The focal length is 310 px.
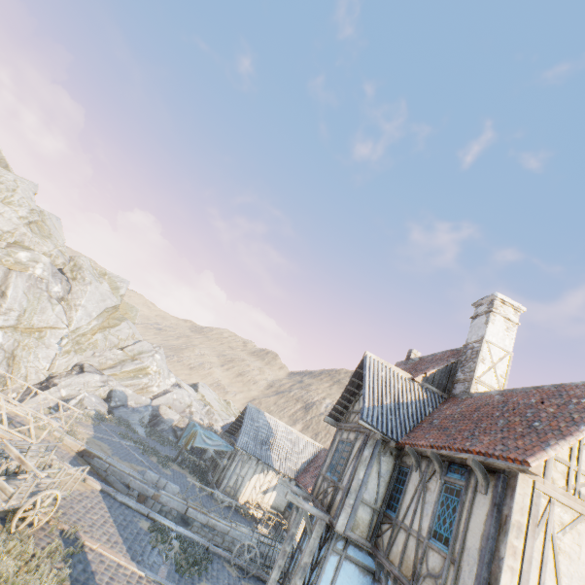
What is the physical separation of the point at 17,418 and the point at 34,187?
104ft

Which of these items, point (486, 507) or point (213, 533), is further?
point (213, 533)

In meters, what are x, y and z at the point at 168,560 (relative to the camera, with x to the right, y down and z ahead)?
(-4.47, 9.68, 11.21)

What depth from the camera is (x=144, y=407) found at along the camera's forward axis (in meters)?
30.8

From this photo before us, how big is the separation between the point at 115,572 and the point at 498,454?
11.0 meters

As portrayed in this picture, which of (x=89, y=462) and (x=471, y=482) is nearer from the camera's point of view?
(x=471, y=482)

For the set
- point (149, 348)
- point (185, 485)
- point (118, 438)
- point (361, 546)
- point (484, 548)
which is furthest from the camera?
point (149, 348)

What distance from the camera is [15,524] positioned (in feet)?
27.0

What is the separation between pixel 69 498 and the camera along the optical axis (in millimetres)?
11536

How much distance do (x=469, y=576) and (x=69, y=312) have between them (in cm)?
3751

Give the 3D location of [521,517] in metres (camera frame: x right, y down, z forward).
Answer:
(4.23, 4.17, 5.76)

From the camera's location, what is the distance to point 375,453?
10.0m

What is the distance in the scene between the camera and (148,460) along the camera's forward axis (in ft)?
69.7

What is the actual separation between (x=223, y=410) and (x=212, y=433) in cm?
2336

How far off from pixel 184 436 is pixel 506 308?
73.4ft

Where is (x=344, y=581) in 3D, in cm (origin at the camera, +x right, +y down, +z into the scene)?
(154, 856, 920)

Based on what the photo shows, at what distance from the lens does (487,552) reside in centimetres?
570

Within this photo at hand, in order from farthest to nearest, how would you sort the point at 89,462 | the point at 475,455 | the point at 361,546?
the point at 89,462 → the point at 361,546 → the point at 475,455

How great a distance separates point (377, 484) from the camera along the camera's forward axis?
973cm

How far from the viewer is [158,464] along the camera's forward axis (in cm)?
2147

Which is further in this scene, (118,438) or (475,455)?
(118,438)

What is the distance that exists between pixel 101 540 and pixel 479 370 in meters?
14.7

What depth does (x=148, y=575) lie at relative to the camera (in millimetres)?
9713
